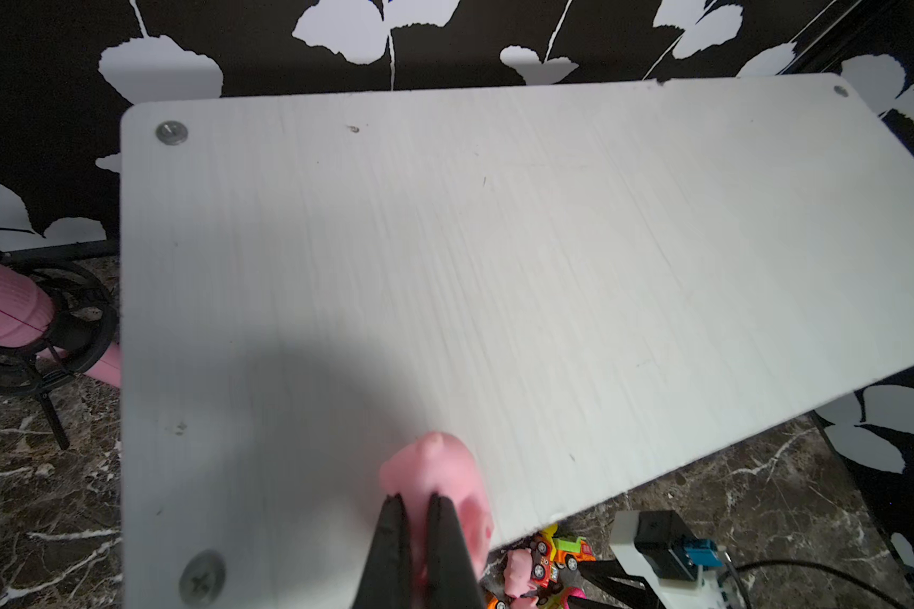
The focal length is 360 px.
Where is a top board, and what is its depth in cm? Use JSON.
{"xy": [475, 248], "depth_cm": 16.2}
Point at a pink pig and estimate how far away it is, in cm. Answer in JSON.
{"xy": [440, 471], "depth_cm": 9.1}
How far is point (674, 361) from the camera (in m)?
0.160
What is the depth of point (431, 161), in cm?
17.6
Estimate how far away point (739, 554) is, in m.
0.486
